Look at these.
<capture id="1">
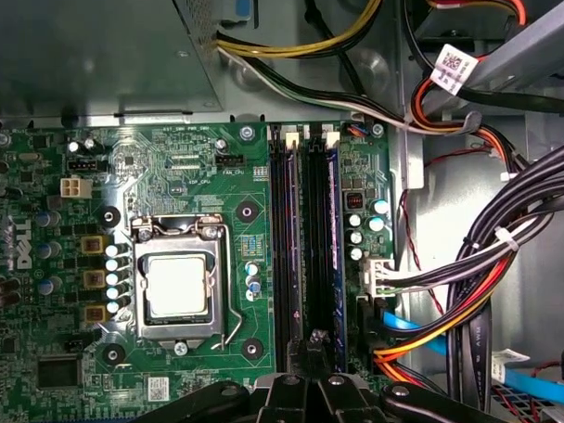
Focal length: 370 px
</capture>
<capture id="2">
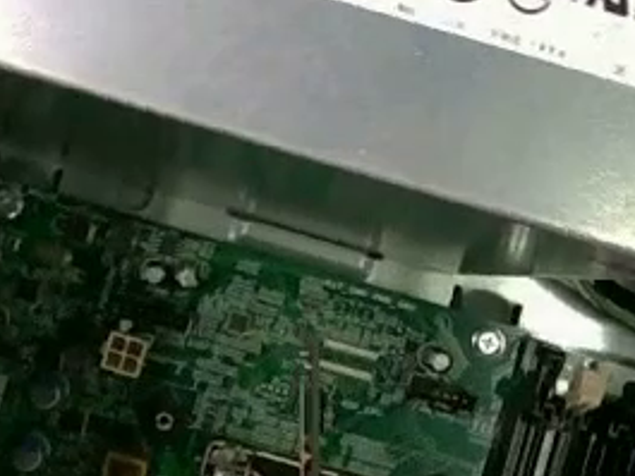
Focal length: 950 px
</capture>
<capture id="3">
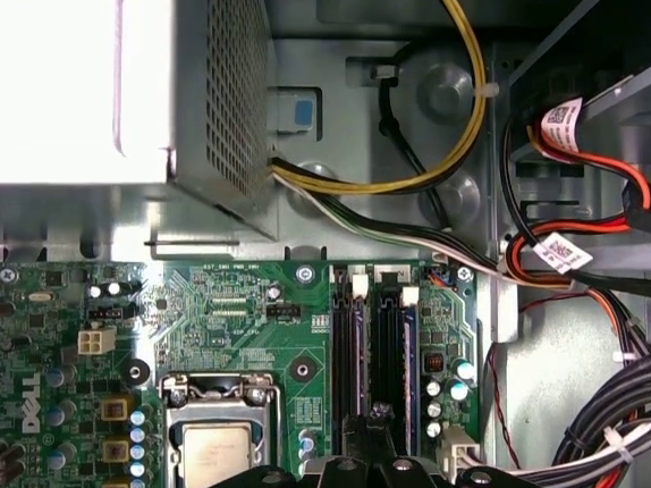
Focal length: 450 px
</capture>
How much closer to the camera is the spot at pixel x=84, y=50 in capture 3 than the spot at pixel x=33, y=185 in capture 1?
134 mm.
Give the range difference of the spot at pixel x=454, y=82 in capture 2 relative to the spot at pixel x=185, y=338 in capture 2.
Approx. -135 mm.
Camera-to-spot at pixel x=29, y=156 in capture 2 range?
Approx. 254 mm.
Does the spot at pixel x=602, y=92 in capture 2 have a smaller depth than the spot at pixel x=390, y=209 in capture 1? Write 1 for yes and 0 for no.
1
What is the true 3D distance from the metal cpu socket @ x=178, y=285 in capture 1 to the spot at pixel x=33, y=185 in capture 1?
Approx. 97 mm.
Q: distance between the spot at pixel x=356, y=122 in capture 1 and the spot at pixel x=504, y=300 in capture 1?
Approx. 143 mm.
